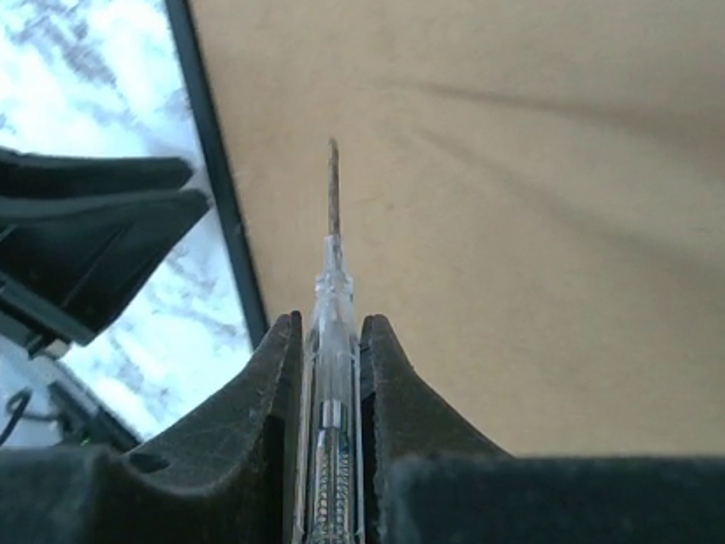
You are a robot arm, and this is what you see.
Range to point x=464, y=237 (centimetres)? Roughly is fine. Answer: About 23 centimetres.
point x=99, y=62 vs point x=439, y=362, which is further away Answer: Point x=99, y=62 is the farther one.
In three-dimensional space, how far apart are point x=704, y=292 and point x=439, y=362 (centimetres)? Roughly is fine. Answer: Looks like 10 centimetres.
Please tell me the depth of point x=83, y=379 as seen from the camera. Use centimetres. Roughly is fine. Answer: I'd estimate 61 centimetres.
is point x=430, y=444 further away than 5 centimetres from cam Answer: yes
how far away is point x=704, y=292 from the camera in this shot
Use centimetres. Roughly is fine. Answer: It's roughly 19 centimetres from the lens.
